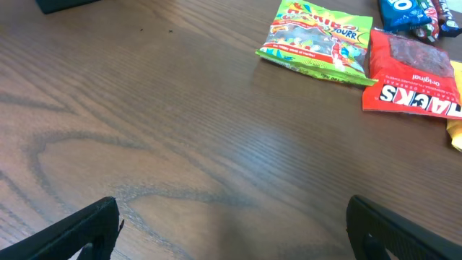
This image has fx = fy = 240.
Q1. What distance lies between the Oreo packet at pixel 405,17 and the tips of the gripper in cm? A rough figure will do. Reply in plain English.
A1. Around 42 centimetres, I'd say.

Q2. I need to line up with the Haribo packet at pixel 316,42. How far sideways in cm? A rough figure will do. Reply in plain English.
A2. From here, 11 centimetres to the right.

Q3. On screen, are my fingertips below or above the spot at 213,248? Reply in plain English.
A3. The fingertips appear above the spot at 213,248 in the photo.

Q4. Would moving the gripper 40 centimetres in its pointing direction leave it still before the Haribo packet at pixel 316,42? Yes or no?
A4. No.

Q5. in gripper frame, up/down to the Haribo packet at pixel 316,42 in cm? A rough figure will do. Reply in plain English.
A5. 5 centimetres up in the tool frame.

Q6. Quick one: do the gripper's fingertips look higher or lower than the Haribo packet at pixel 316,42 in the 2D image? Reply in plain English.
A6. The gripper's fingertips are lower in the 2D image.

